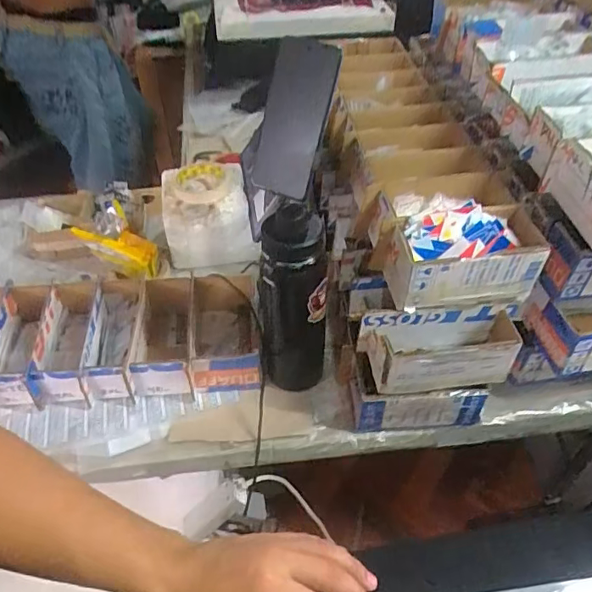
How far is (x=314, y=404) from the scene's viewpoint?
2.277 ft

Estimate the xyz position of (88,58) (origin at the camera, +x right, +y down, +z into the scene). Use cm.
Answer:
(-50.7, -58.2, 127.3)

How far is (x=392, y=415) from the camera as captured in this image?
63.6 centimetres

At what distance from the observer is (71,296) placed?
77.6 cm

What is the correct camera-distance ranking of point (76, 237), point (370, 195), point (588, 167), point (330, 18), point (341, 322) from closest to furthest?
1. point (588, 167)
2. point (370, 195)
3. point (341, 322)
4. point (76, 237)
5. point (330, 18)

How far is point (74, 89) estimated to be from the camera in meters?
1.359

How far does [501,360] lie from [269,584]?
355 mm

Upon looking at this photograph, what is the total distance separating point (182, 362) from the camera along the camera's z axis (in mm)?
653

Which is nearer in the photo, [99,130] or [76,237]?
[76,237]

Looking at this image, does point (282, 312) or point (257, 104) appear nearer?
point (282, 312)

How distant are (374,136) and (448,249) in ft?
0.821

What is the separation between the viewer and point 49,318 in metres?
0.731

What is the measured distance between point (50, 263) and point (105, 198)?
153 millimetres

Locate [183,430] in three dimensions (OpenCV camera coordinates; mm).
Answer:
(-144, 172, 666)

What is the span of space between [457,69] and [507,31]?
12.5 cm

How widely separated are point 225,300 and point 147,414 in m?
0.203

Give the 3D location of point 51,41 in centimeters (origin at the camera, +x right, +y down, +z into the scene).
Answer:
(-59.0, -61.3, 125.5)

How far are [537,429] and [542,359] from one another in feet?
0.336

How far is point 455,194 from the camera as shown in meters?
0.668

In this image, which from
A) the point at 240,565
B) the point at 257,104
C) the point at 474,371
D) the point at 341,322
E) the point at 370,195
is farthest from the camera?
the point at 257,104

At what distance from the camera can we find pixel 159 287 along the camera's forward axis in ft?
2.576

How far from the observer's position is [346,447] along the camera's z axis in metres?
0.670

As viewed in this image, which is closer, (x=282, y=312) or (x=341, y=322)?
(x=282, y=312)
